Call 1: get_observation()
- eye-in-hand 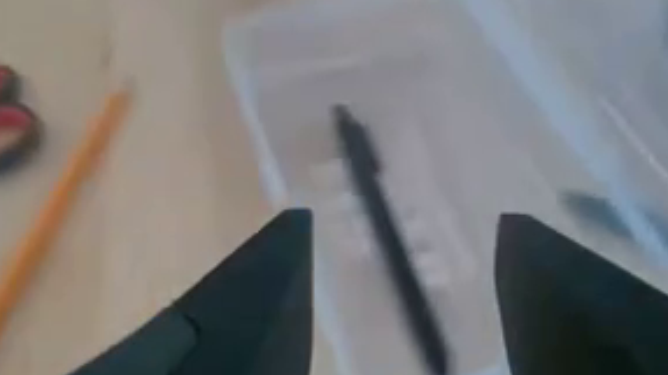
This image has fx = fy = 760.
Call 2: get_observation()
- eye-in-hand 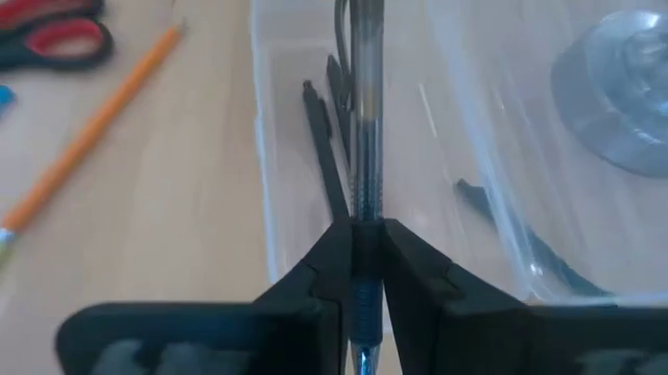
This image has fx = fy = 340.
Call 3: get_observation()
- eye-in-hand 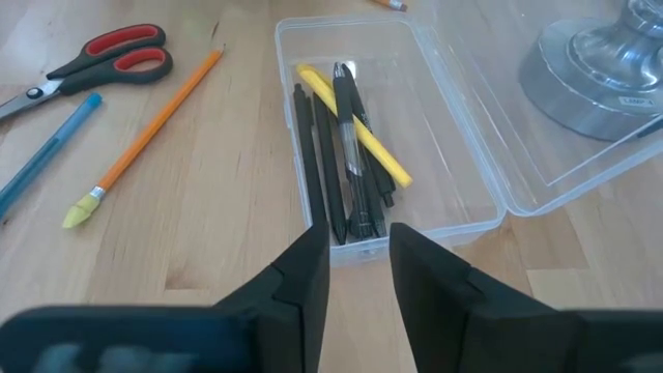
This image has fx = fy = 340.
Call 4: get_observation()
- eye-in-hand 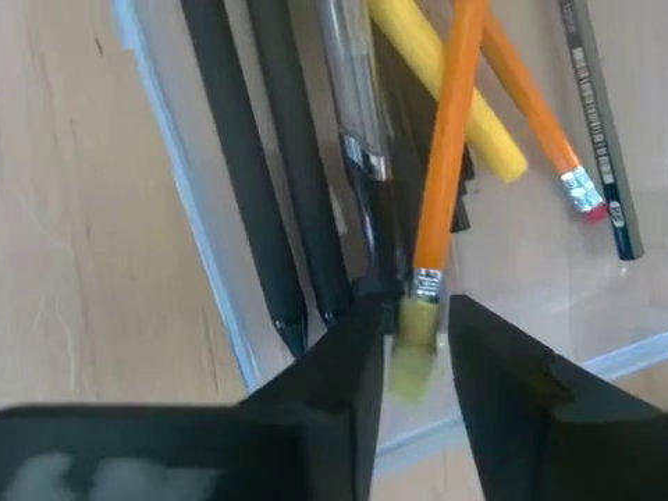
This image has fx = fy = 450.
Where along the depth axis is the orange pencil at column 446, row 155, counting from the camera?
Roughly 0.104m.
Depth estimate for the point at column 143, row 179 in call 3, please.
It's about 0.243m away.
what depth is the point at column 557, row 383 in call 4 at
It's about 0.063m away.
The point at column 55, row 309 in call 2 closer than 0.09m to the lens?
No.
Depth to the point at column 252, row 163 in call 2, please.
Depth: 0.212m.
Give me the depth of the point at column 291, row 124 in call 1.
That's 0.370m.
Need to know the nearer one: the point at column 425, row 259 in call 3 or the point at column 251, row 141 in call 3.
The point at column 425, row 259 in call 3, by the look of it.
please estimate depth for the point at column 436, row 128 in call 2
Roughly 0.240m.
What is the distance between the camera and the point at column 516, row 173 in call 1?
The point at column 516, row 173 in call 1 sits about 0.346m away.
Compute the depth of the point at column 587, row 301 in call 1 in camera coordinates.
About 0.077m from the camera.
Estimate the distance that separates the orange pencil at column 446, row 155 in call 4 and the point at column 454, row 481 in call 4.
I get 0.101m.
